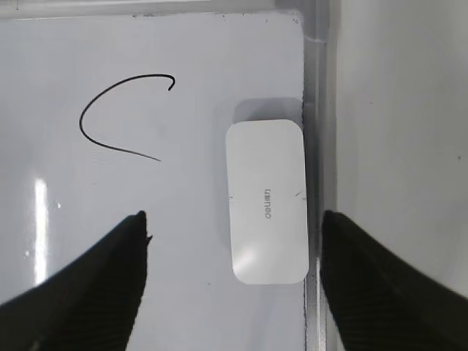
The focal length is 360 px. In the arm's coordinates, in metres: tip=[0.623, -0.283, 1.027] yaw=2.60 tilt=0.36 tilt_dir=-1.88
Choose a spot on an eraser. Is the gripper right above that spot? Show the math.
Eraser: pixel (265, 201)
Where the gripper would land: (246, 177)
Error right in the picture ≈ 0.016 m
Error up in the picture ≈ -0.019 m
Picture right, in the arm's axes = (cos(yaw), sin(yaw)) = (cos(2.60), sin(2.60)) = (-0.857, 0.516)
Picture up, in the arm's axes = (-sin(yaw), cos(yaw)) = (-0.516, -0.857)
Move = error right × picture right + error up × picture up = 0.016 × (-0.857, 0.516) + (-0.019) × (-0.516, -0.857) = (-0.004, 0.025) m
Target = tip + move = (0.623, -0.283) + (-0.004, 0.025) = (0.619, -0.258) m
Distance to move = √((-0.004)² + 0.025²) = 0.025 m
Lined up (within 0.02 m)? 0.025 ≥ 0.02, so no
